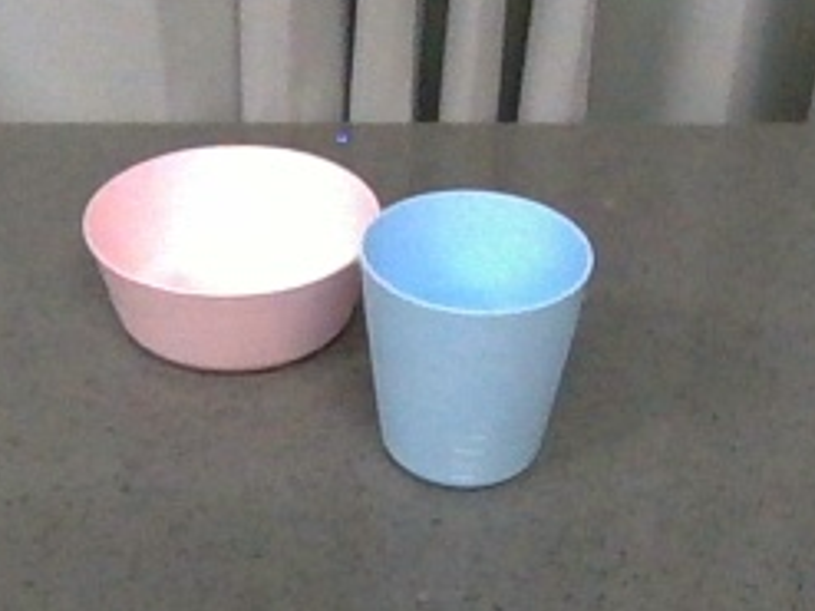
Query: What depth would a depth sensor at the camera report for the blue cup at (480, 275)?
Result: Approx. 48 cm
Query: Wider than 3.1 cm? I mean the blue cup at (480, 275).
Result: Yes
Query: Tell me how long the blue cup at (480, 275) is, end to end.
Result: Approx. 10 cm
